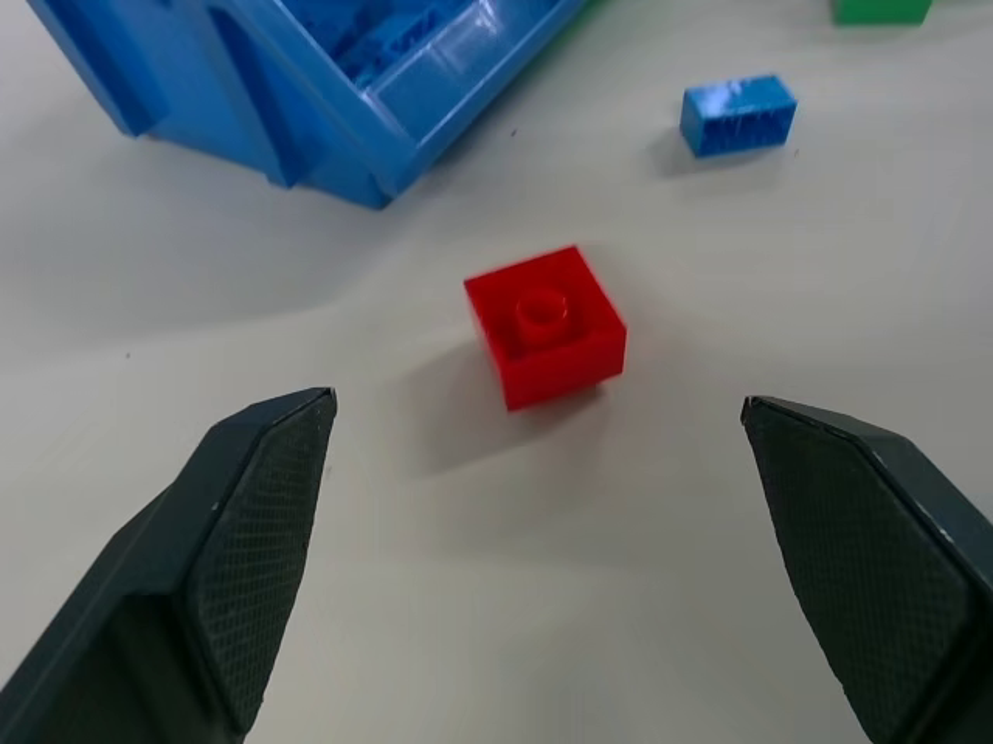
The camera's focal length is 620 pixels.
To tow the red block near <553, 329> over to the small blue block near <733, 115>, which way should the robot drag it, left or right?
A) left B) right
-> B
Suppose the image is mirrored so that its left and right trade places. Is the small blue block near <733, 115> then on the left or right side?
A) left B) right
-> A
